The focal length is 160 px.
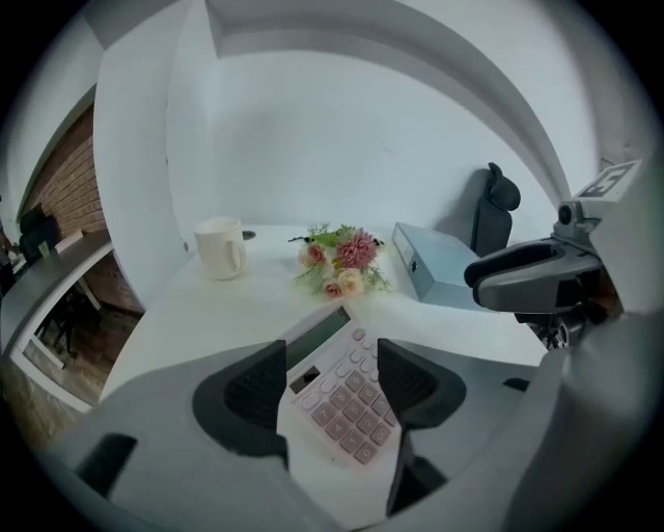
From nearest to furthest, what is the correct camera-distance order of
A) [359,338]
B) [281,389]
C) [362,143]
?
1. [281,389]
2. [359,338]
3. [362,143]

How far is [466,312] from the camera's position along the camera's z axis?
0.867ft

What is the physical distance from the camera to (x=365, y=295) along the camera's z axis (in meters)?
0.279

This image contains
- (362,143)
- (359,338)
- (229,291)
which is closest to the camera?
(359,338)

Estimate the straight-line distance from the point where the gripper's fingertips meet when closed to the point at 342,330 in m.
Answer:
0.071

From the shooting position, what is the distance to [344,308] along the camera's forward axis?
19.8 cm

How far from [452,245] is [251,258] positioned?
0.569 meters

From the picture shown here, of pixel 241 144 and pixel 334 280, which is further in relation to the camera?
pixel 241 144

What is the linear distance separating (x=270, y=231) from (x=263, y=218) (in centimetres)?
9.5

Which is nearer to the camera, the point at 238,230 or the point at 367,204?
the point at 238,230

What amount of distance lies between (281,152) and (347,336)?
53.1 cm

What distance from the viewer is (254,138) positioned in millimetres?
382

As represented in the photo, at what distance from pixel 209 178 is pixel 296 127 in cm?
31.8

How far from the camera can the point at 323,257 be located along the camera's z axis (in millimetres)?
257

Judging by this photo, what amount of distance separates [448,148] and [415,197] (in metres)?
0.255

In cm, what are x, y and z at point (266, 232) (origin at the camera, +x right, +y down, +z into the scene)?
(-20.6, -9.8, 46.4)

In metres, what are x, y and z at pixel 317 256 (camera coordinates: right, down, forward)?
(-0.023, -0.012, 0.258)

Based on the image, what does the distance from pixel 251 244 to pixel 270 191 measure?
0.215 m

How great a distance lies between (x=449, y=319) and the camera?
0.806ft

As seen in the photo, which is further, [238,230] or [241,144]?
[241,144]

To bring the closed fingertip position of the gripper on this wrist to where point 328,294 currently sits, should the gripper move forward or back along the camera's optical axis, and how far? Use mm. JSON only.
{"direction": "forward", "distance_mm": 143}

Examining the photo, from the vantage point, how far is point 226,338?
17.4 cm

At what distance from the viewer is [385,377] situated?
0.076m

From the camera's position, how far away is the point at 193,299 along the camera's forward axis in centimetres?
21.0

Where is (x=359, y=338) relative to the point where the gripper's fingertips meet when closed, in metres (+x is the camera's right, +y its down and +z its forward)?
(0.025, 0.036, 0.065)

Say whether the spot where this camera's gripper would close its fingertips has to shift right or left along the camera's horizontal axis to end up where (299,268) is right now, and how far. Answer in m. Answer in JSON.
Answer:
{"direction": "left", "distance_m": 0.077}

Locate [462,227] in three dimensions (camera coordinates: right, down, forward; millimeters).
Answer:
(677, -189, 667)
